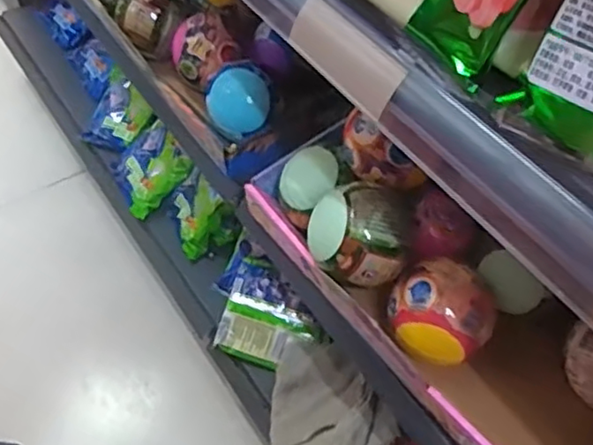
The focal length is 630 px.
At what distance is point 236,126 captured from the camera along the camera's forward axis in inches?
27.69

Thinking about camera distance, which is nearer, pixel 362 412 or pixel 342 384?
pixel 362 412

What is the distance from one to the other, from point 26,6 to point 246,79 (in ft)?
2.915

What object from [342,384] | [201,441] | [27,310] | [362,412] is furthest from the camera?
[27,310]

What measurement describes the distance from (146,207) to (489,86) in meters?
0.724

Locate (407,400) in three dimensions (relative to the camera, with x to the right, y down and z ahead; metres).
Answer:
(0.104, 0.166, 0.591)

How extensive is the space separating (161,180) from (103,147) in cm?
18.0

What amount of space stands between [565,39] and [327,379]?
1.915 feet

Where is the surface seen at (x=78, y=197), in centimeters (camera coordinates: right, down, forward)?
(-41.4, -4.8, 119.7)

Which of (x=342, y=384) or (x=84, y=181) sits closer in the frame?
(x=342, y=384)

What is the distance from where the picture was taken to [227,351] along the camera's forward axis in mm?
862

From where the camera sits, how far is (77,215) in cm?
118.0

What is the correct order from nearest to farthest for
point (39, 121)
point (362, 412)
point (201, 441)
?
1. point (362, 412)
2. point (201, 441)
3. point (39, 121)

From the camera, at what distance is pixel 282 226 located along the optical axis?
617mm

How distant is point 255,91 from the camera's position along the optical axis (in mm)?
682

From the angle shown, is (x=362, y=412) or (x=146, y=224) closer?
(x=362, y=412)

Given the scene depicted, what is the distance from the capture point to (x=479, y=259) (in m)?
0.578

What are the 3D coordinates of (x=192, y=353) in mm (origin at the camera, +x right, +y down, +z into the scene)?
(-162, 205, 988)

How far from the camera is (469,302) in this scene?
0.512 meters

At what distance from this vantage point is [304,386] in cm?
80.9

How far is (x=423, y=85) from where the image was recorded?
1.220ft

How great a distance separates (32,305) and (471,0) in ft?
3.221

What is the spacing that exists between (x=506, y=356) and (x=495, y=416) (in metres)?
0.067
